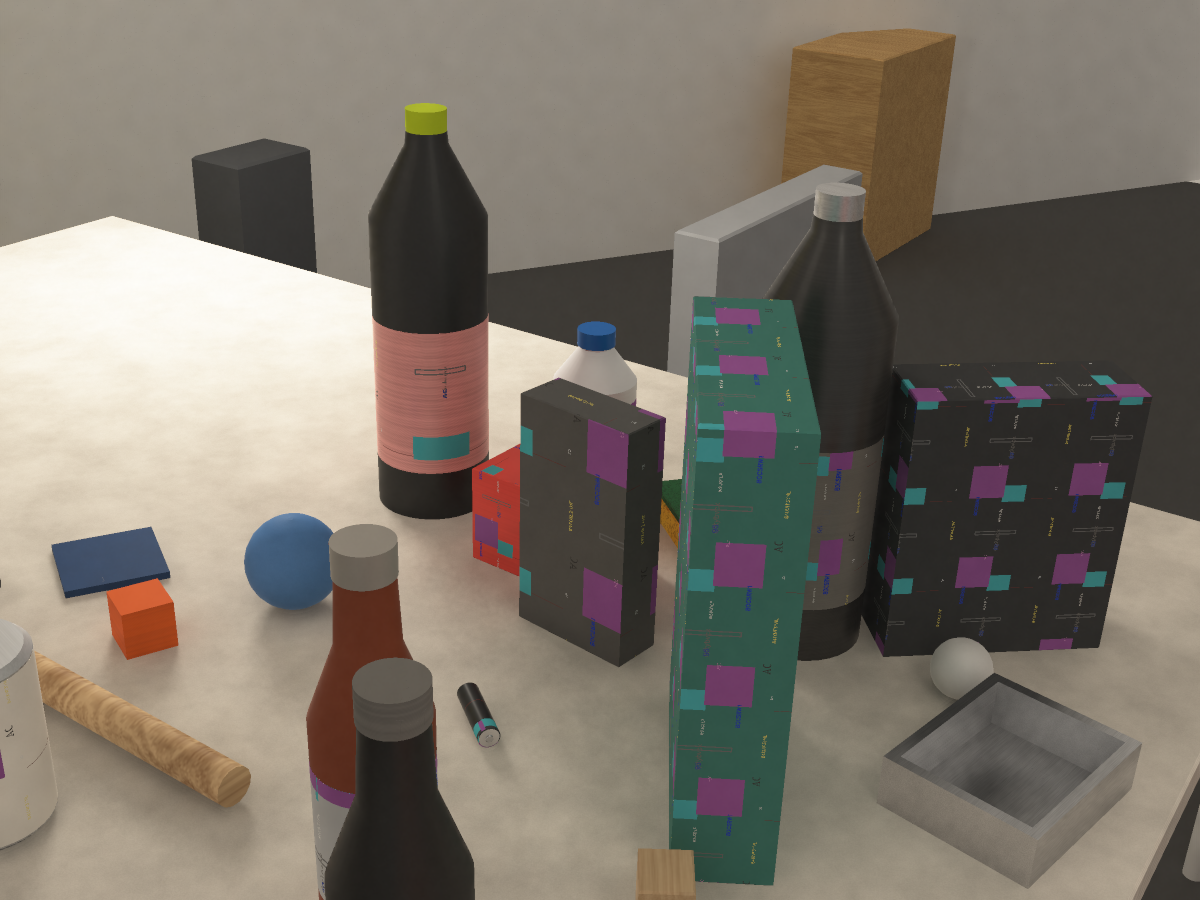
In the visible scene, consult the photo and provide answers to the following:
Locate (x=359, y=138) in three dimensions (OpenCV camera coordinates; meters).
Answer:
(-0.585, -0.757, 3.547)

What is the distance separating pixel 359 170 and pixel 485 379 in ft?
8.48

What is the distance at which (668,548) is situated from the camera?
3.639 ft

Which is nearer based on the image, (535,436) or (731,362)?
(731,362)

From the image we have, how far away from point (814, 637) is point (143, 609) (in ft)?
1.45

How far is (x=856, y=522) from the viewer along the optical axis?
941 mm

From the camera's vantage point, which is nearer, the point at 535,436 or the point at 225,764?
the point at 225,764

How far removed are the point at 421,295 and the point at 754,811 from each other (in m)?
0.47

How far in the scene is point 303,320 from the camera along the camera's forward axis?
4.976ft

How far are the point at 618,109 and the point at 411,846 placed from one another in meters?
3.44

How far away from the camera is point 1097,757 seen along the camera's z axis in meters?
0.87

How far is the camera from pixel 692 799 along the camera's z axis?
76.0 centimetres

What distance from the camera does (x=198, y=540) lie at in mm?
1099

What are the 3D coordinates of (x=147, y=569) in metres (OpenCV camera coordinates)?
(-0.325, 0.086, 1.048)

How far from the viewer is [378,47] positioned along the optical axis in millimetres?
3477

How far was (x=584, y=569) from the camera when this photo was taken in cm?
95.5

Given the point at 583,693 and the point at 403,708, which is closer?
the point at 403,708
